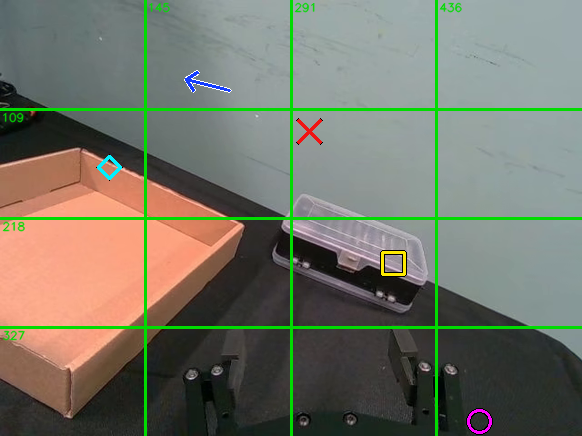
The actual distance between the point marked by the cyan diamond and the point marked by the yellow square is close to 30.8 cm.
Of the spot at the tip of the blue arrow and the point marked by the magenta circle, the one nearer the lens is the point marked by the magenta circle.
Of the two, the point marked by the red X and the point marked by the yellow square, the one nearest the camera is the point marked by the yellow square.
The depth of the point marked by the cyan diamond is 37.0 cm.
